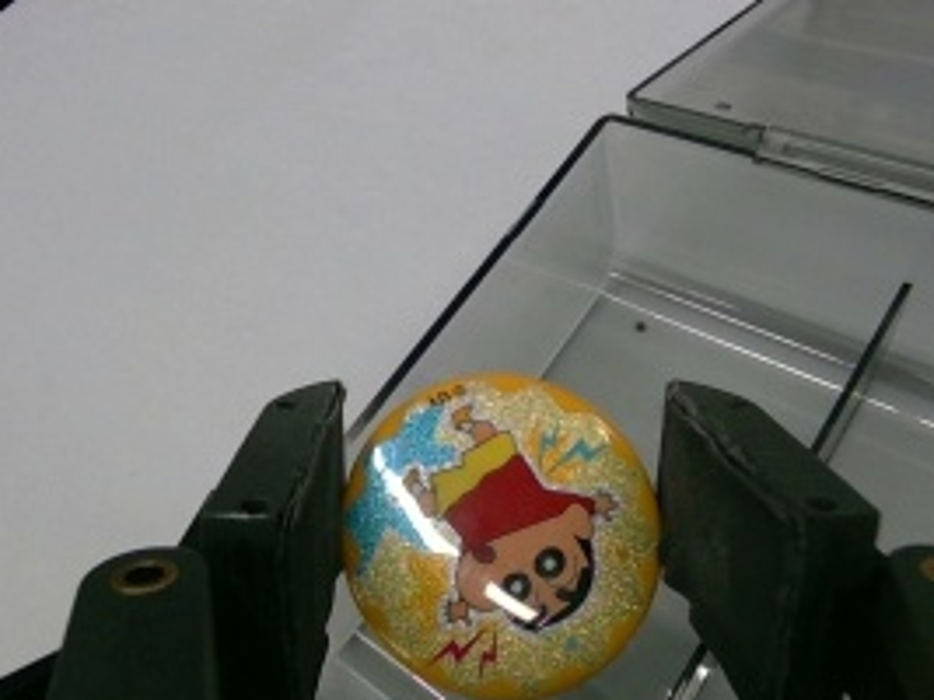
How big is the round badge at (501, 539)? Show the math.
Physical size ≈ 3.8 cm
Opposite edges: (501, 376), (501, 698)
Apparent size = 698 - 376 = 322 px
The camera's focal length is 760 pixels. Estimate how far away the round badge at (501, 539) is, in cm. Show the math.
Depth = focal length × physical size / apparent size = 760 × 3.8 / 322 = 9.0 cm
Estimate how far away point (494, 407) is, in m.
0.09
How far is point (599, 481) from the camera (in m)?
0.09
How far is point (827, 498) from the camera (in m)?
0.07
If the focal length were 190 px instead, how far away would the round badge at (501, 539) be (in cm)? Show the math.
Depth = focal length × physical size / apparent size = 190 × 3.8 / 322 = 2.2 cm
